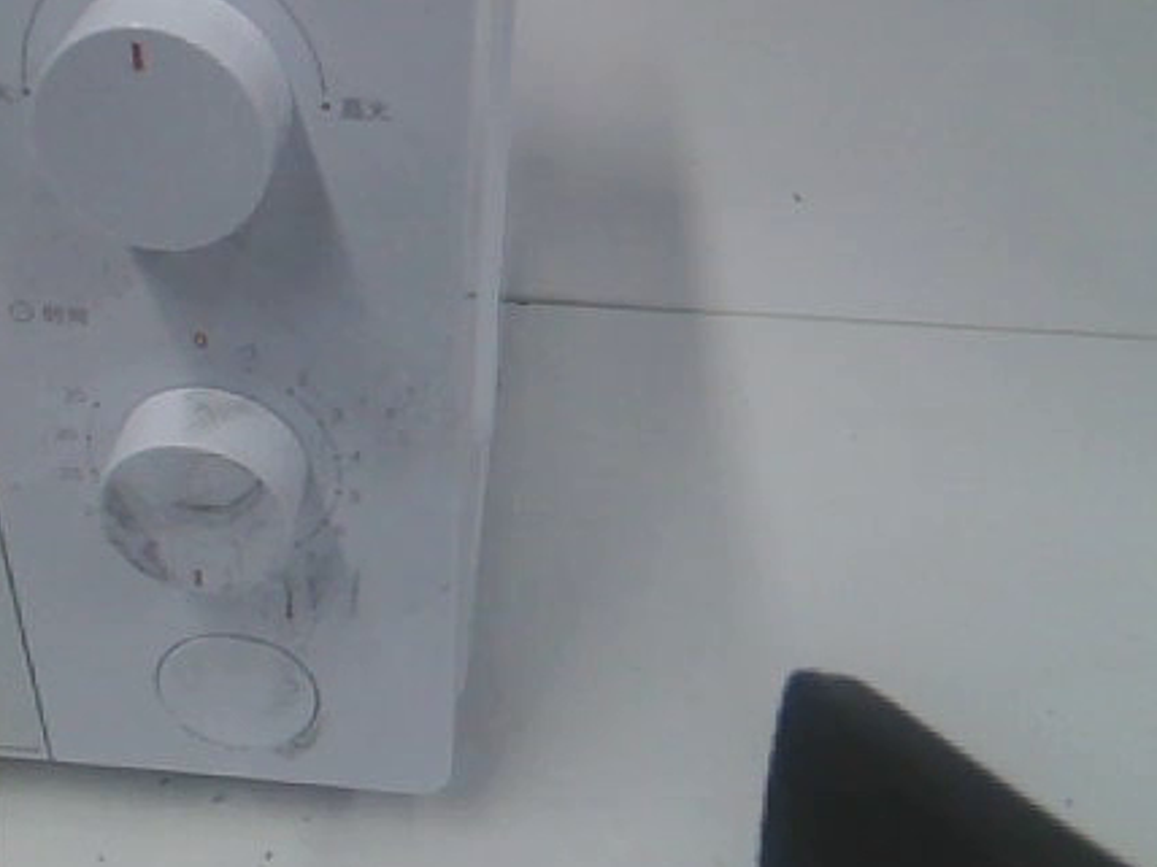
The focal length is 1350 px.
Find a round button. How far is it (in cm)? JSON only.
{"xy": [233, 690], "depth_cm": 29.3}
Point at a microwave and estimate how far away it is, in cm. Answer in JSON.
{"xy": [12, 195], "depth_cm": 22.8}
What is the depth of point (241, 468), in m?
0.234
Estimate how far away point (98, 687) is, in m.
0.298
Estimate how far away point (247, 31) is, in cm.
20.1
